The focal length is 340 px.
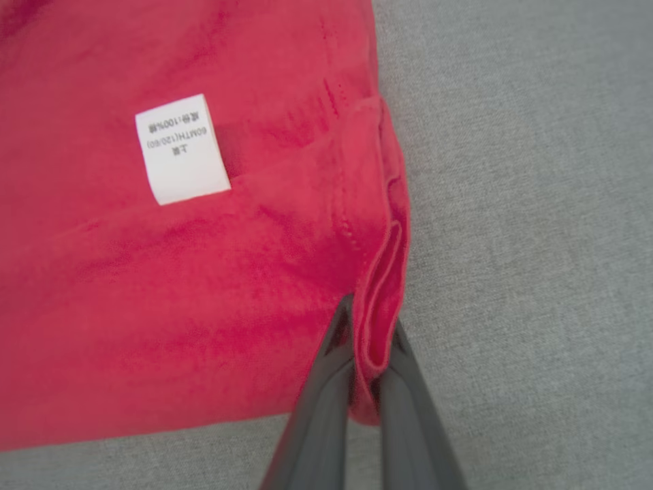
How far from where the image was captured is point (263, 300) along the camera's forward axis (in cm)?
12.3

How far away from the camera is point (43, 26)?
162 millimetres

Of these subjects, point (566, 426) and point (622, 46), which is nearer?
point (566, 426)

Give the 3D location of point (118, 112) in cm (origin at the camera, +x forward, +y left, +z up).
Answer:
(14.9, 8.4, 5.4)

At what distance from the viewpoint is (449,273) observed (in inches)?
4.88

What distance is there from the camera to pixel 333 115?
0.129m

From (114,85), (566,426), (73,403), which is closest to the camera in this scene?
(566,426)

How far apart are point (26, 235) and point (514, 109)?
20.2 cm

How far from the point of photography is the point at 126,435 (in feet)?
0.429

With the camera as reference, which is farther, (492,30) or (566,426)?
(492,30)

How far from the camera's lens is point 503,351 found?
0.385ft

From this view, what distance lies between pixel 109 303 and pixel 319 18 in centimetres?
13.8

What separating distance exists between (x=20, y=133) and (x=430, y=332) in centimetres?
19.1

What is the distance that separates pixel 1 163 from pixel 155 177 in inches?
3.18

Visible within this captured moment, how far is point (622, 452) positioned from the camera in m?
0.106

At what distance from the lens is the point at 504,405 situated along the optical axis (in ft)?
0.375

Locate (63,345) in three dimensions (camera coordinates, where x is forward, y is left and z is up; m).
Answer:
(0.131, 0.099, -0.038)
